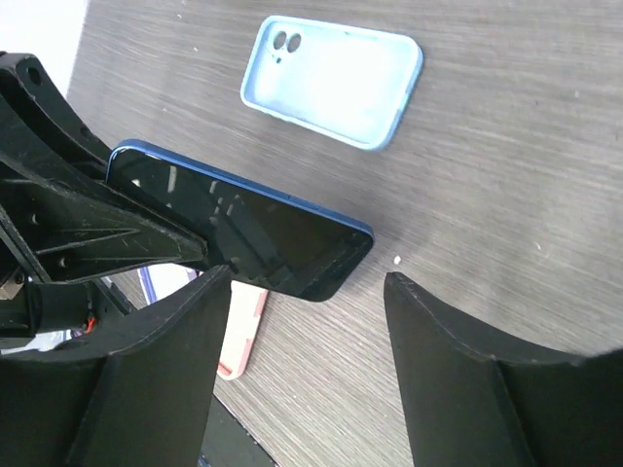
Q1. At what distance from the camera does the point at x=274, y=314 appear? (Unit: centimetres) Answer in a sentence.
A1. The distance between the lens and the point at x=274, y=314 is 30.8 centimeters.

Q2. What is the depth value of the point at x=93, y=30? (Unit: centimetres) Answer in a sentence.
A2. Seen from the camera, the point at x=93, y=30 lies at a depth of 53.0 centimeters.

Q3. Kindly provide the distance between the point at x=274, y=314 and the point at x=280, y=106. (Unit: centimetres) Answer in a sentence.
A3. The actual distance between the point at x=274, y=314 and the point at x=280, y=106 is close to 17.1 centimeters.

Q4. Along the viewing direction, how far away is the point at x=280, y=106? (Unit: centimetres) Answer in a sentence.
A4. The distance between the lens and the point at x=280, y=106 is 31.5 centimeters.

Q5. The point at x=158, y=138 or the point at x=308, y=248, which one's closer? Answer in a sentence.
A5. Between the point at x=308, y=248 and the point at x=158, y=138, the one that comes first in depth is the point at x=308, y=248.

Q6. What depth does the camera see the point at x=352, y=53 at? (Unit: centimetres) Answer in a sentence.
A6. The point at x=352, y=53 is at a depth of 27.6 centimeters.

